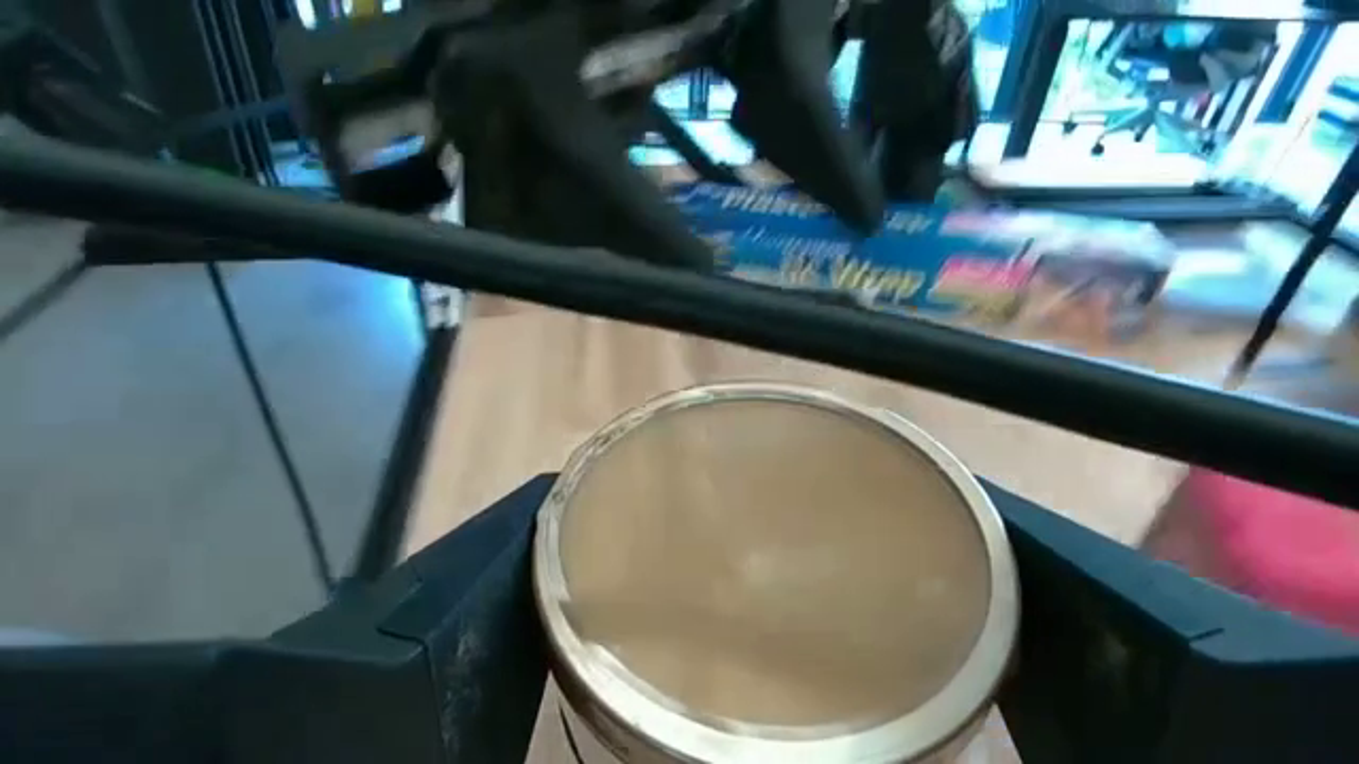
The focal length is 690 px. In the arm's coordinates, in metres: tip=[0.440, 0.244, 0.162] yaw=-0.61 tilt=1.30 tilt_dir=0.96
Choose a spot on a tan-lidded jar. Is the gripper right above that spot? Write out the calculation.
Tan-lidded jar: pixel (769, 561)
Spot straight below the gripper: (757, 502)
Gap right in the image ≈ -0.001 m
Gap up in the image ≈ -0.021 m
Image right, in the arm's axes = (cos(yaw), sin(yaw)) = (cos(-0.61), sin(-0.61)) = (0.820, -0.573)
Image up, in the arm's axes = (-sin(yaw), cos(yaw)) = (0.573, 0.820)
Move = gap right · image right + gap up · image up = -0.001 · (0.820, -0.573) + (-0.021) · (0.573, 0.820) = (-0.013, -0.017) m
New position = tip + move = (0.440, 0.244) + (-0.013, -0.017) = (0.427, 0.227) m
Distance to move = √((-0.013)² + (-0.017)²) = 0.021 m
Lined up (within 0.02 m)? 0.021 ≥ 0.02, so no
